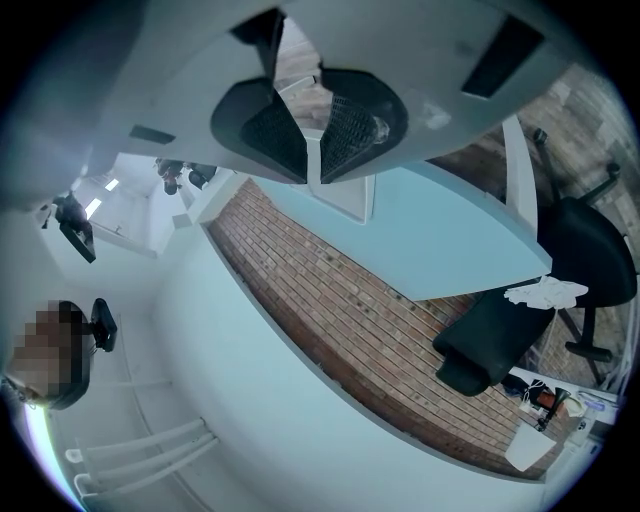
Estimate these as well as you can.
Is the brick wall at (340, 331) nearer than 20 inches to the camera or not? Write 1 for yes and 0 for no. 0
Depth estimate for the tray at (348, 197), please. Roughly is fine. Around 14 inches.
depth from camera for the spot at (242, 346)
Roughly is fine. Around 36 inches.
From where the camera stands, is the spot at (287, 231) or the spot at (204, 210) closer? The spot at (287, 231).
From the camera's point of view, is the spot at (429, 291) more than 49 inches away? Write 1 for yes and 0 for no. 0
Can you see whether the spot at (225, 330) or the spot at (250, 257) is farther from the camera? The spot at (250, 257).
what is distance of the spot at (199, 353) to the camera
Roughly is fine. Around 40 inches.
